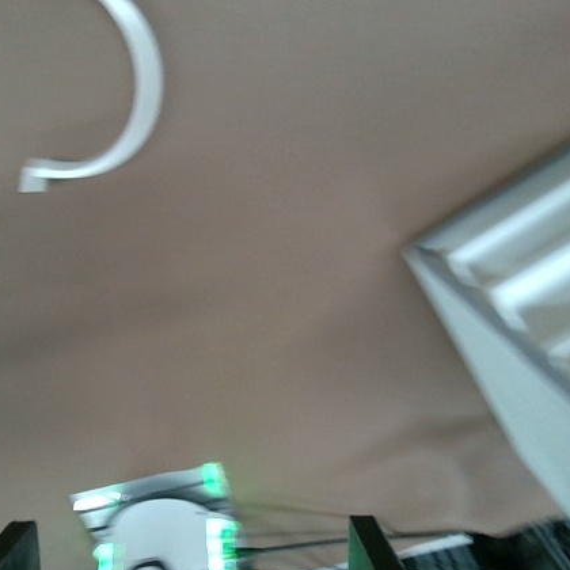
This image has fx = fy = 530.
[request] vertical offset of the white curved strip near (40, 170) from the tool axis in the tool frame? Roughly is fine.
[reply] up: 18 cm
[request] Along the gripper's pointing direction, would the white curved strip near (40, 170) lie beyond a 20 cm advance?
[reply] yes
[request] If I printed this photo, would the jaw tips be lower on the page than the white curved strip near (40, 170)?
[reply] yes
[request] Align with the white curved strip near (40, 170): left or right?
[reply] left
